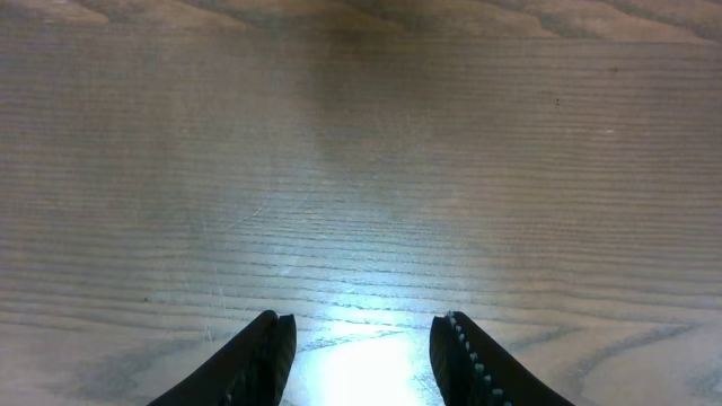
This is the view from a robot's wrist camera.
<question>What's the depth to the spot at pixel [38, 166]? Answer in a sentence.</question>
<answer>The estimated depth of the spot at pixel [38, 166] from the camera is 8.1in.</answer>
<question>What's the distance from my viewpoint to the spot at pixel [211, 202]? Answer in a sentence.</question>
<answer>The depth at the spot at pixel [211, 202] is 8.4in.</answer>
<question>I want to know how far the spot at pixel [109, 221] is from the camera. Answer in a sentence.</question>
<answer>From the lens, the spot at pixel [109, 221] is about 8.4in away.</answer>
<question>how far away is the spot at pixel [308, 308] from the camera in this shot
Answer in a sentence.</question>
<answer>Along the camera's viewing axis, the spot at pixel [308, 308] is 9.0in out.</answer>
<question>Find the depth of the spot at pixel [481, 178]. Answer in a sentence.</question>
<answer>The distance from the camera to the spot at pixel [481, 178] comes out to 8.7in.</answer>
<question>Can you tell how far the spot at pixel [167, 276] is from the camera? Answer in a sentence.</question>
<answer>The distance between the lens and the spot at pixel [167, 276] is 8.7in.</answer>
